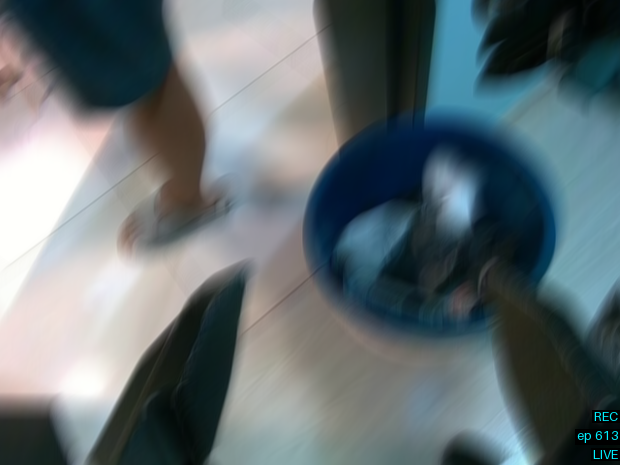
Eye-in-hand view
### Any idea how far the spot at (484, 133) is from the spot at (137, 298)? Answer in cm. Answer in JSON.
{"result_cm": 67.7}

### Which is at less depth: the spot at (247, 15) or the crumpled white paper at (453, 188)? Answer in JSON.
{"result": "crumpled white paper at (453, 188)"}

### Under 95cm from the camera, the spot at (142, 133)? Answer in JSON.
{"result": true}

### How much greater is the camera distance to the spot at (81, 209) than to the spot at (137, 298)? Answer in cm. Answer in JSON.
{"result_cm": 12.9}

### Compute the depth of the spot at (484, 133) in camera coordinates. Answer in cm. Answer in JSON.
{"result_cm": 50.3}

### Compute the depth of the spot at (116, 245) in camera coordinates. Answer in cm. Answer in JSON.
{"result_cm": 84.3}

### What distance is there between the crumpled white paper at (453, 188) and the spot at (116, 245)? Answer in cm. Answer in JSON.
{"result_cm": 68.6}

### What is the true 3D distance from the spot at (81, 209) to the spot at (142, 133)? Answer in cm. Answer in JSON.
{"result_cm": 47.4}

